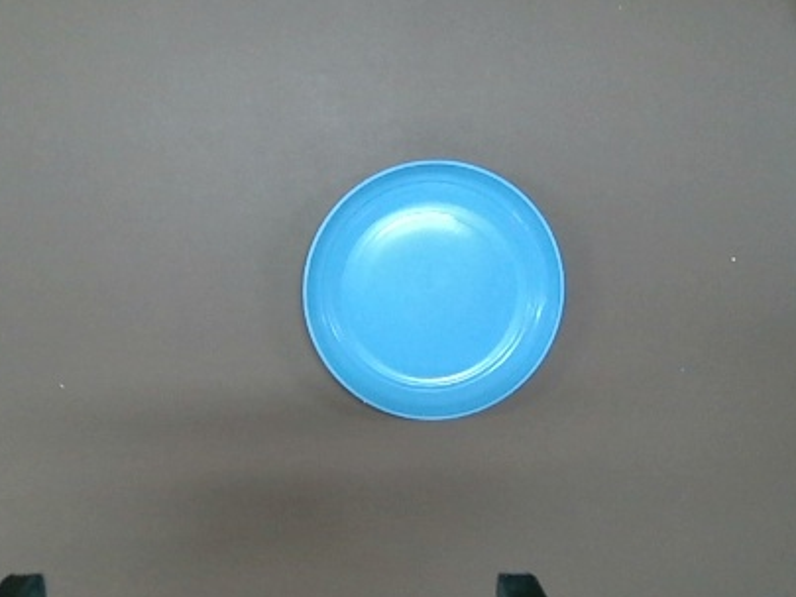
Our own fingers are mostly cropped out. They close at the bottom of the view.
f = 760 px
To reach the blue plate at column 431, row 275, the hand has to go right.
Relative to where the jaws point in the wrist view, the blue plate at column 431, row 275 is 4.6 centimeters up.
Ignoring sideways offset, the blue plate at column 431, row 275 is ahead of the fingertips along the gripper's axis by 43.1 centimeters.
